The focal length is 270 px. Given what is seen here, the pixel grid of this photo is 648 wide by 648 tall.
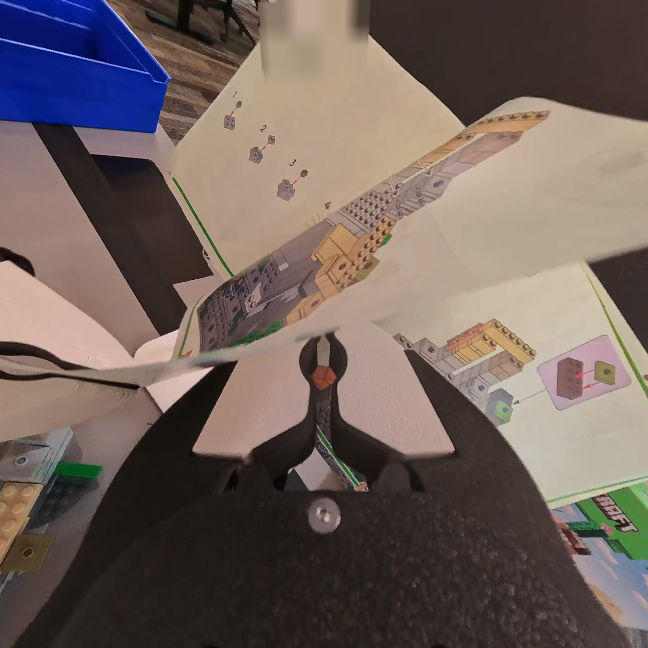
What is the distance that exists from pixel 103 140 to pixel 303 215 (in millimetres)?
487

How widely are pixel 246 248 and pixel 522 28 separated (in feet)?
0.666

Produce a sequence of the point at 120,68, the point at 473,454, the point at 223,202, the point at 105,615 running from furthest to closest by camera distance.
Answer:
the point at 120,68 → the point at 223,202 → the point at 473,454 → the point at 105,615

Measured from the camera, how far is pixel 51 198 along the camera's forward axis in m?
0.353

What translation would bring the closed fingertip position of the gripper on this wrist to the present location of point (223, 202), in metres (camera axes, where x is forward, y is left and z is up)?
(0.071, 0.080, 0.088)

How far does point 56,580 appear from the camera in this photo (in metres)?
0.206

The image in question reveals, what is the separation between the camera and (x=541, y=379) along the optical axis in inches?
5.89

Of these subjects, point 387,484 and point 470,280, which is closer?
point 387,484

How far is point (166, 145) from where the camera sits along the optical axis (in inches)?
20.38

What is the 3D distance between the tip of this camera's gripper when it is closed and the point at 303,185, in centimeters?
10.1

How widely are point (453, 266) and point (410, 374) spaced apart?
3.5 centimetres

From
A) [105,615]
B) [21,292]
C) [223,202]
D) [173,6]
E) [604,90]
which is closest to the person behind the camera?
[105,615]

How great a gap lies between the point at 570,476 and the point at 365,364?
0.169m

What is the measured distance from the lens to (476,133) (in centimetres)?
14.6

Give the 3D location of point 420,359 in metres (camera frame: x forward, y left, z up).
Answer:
(0.091, -0.032, -0.012)

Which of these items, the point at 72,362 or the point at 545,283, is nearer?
the point at 72,362

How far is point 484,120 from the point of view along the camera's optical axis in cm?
15.4

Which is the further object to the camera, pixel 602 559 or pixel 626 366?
pixel 602 559

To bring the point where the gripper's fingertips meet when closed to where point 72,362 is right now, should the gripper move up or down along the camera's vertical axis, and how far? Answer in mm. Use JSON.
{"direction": "down", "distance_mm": 21}

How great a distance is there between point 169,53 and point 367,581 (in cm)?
322.2

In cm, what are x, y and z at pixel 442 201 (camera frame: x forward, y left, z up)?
(8.9, -3.9, 4.0)

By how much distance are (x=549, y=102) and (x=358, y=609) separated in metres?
0.224

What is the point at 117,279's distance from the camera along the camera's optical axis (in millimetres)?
345

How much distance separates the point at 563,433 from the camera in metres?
0.155

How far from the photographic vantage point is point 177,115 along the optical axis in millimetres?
1768

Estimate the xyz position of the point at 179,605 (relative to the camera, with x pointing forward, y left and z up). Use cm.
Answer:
(4.0, 2.1, -4.1)

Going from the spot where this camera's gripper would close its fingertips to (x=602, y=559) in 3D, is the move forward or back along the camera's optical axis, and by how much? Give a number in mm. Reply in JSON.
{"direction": "forward", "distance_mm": 72}
